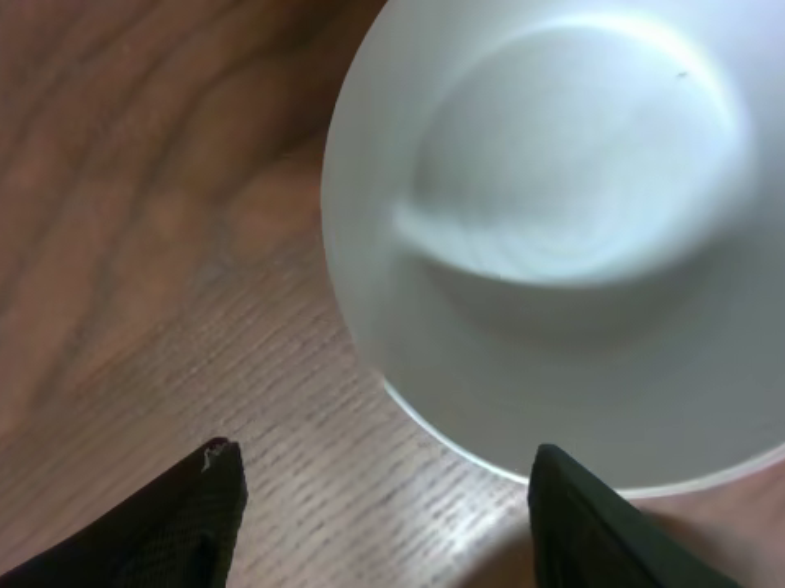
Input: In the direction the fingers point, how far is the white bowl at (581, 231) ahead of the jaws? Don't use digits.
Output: seven centimetres
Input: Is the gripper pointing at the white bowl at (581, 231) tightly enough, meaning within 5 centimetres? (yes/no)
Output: no
